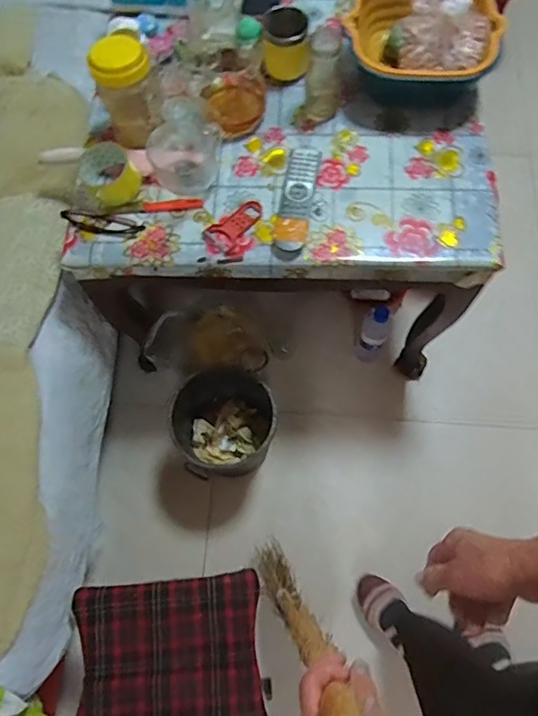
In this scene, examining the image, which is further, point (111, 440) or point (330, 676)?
point (111, 440)

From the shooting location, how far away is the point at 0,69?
1072 mm

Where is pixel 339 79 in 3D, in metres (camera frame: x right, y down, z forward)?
(0.115, -0.457, 0.870)

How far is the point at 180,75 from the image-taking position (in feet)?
3.19

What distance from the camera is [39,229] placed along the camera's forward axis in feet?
3.09

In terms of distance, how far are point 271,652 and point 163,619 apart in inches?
14.06

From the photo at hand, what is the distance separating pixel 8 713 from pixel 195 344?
74.1cm

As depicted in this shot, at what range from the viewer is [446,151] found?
0.87 metres

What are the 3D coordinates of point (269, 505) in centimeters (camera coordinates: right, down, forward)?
(0.2, 32.6, 116.9)

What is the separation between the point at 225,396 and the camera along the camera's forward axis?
3.804 ft

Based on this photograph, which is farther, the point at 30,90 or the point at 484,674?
the point at 30,90

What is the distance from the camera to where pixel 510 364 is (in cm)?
129.2

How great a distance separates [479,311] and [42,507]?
42.42 inches

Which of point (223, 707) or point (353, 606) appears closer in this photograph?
point (223, 707)

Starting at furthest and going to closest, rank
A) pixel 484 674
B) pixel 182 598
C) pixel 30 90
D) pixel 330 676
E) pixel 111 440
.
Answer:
pixel 111 440, pixel 30 90, pixel 182 598, pixel 484 674, pixel 330 676

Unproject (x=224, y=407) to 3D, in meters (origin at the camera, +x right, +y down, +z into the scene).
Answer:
(-0.099, 0.109, 1.168)

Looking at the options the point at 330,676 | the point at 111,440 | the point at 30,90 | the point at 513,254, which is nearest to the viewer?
the point at 330,676

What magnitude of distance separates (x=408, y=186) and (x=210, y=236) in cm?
33.0

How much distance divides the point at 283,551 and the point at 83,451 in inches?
18.18

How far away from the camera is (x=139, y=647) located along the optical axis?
888mm

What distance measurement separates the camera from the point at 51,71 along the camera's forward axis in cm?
110.2

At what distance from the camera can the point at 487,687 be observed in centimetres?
78.2

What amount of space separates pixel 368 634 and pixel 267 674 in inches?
8.98
